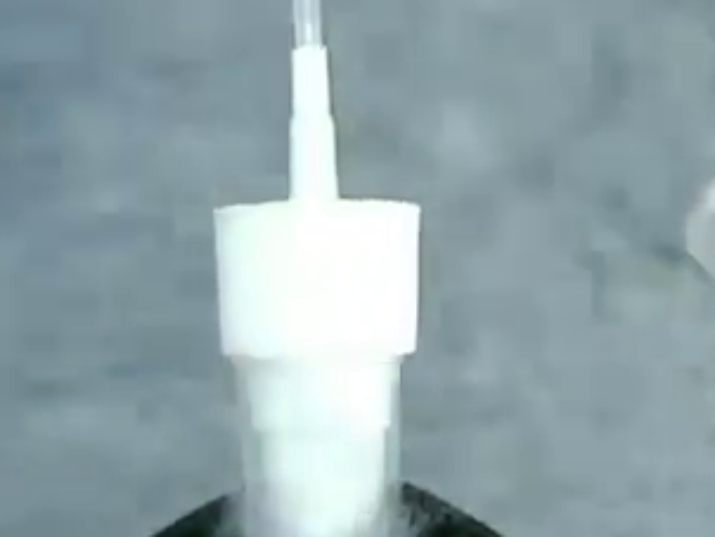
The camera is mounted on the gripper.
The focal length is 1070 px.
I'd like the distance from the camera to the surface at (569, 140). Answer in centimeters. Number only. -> 17.0
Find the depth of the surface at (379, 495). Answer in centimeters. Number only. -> 12.1
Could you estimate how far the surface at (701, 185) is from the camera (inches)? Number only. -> 6.9
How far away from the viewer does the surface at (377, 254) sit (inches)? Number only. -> 4.7
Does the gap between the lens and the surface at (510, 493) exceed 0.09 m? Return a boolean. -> true
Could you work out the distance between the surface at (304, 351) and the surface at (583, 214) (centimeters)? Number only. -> 7.4
